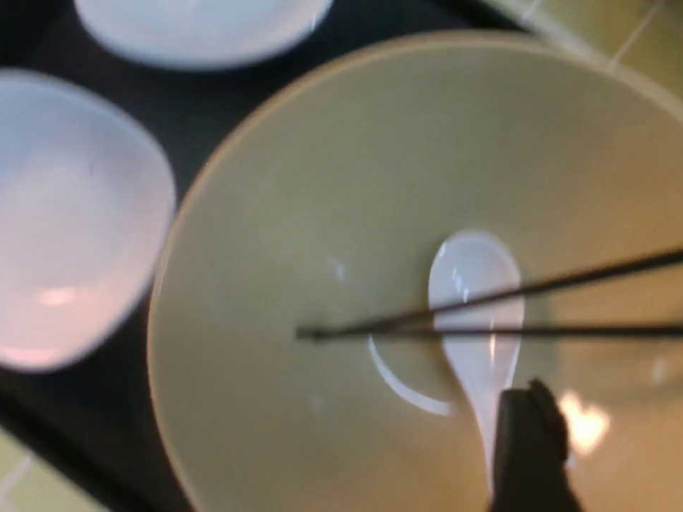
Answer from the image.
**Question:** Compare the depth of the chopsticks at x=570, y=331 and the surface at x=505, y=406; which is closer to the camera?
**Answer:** The surface at x=505, y=406 is closest.

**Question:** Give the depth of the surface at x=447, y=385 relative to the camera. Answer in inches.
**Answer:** It's about 11.1 in away.

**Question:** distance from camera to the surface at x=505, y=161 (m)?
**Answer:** Looks like 0.243 m.

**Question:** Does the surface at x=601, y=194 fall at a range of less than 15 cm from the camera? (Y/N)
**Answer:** N

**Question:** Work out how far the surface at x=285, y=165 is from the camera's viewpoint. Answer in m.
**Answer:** The surface at x=285, y=165 sits about 0.246 m away.

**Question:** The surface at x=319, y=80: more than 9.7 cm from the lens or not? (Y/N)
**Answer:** Y

